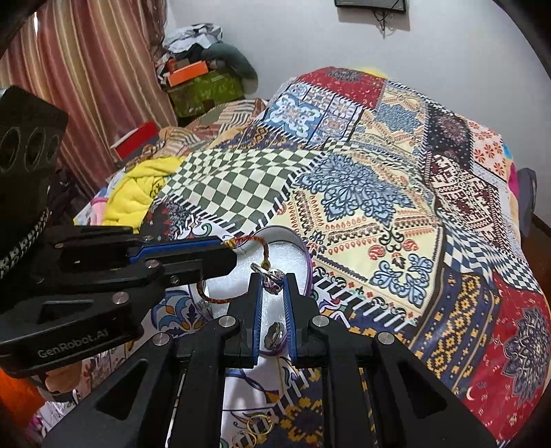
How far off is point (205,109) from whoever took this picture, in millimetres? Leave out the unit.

1095

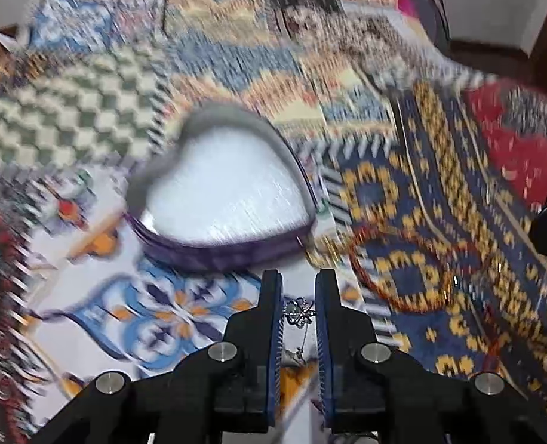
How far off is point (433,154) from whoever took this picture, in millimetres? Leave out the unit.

262

